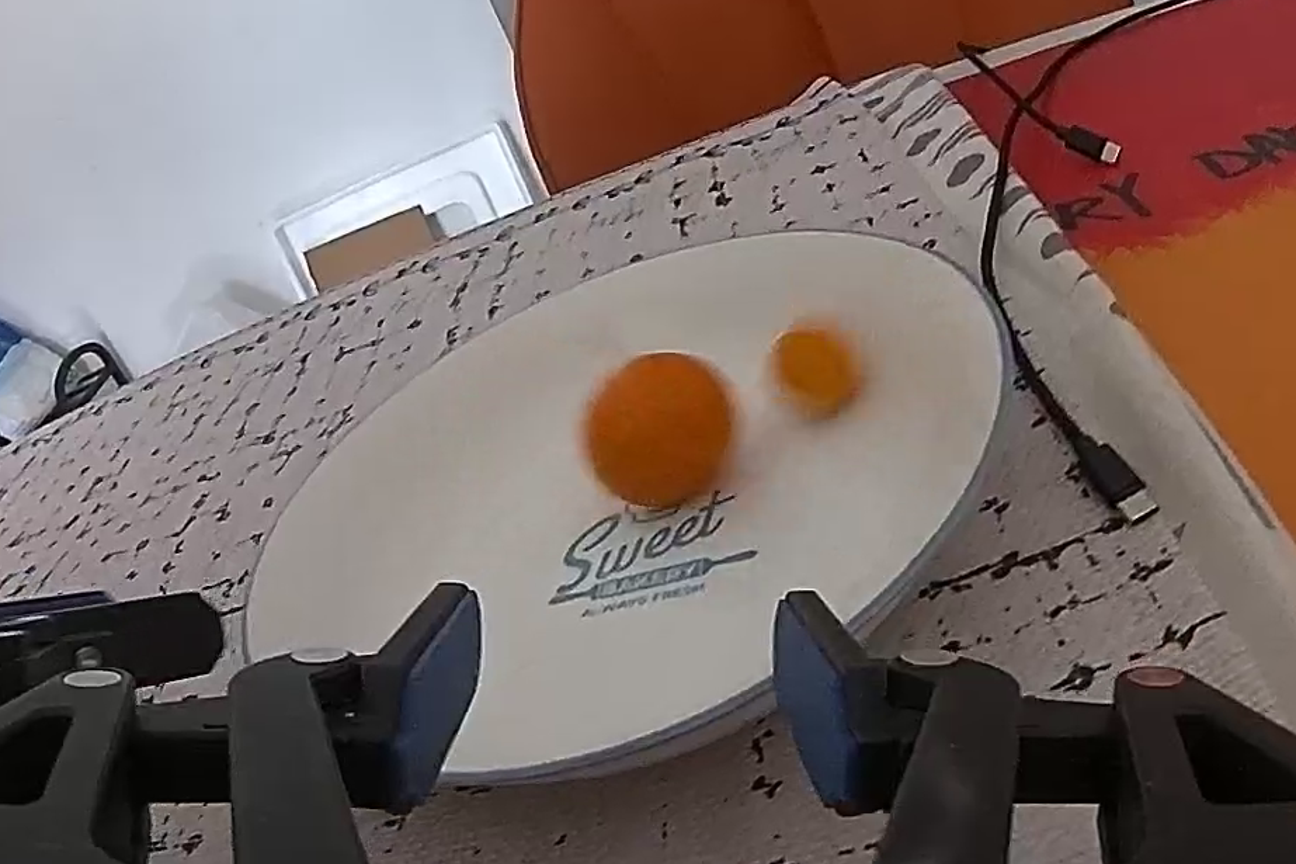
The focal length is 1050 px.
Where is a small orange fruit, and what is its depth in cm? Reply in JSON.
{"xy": [657, 423], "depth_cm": 27.5}
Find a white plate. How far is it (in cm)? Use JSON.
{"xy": [462, 481], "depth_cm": 32.1}
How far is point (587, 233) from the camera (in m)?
0.498
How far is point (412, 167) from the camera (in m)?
1.796
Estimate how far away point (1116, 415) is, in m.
0.237
